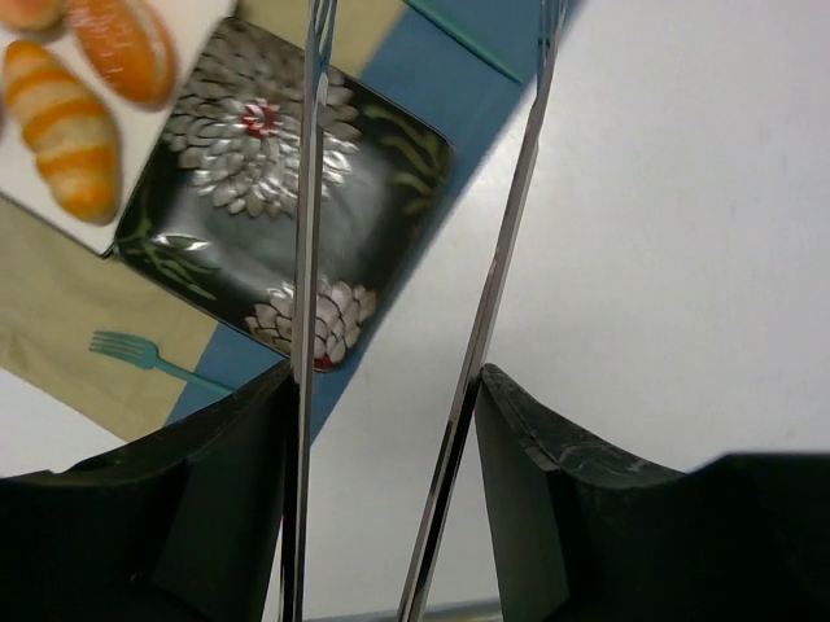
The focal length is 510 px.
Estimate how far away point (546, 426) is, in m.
0.094
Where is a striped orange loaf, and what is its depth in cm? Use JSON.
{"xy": [70, 135], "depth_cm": 34.0}
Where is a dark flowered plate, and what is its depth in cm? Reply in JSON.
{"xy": [209, 226], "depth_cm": 37.4}
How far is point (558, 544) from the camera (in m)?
0.068
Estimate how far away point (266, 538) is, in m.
0.114
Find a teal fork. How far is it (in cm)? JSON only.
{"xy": [136, 350], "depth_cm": 40.1}
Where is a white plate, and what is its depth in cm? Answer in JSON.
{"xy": [136, 141], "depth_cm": 36.7}
